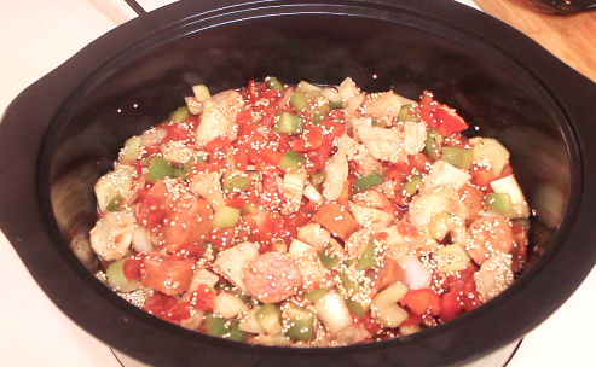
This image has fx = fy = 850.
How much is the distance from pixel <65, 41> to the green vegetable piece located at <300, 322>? roughly 12.9 in
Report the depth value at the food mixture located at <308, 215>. roughly 20.9 in
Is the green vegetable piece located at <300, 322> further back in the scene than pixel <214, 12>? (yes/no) no
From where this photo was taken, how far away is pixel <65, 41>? roughly 26.0 in
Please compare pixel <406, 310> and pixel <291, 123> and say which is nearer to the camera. pixel <406, 310>
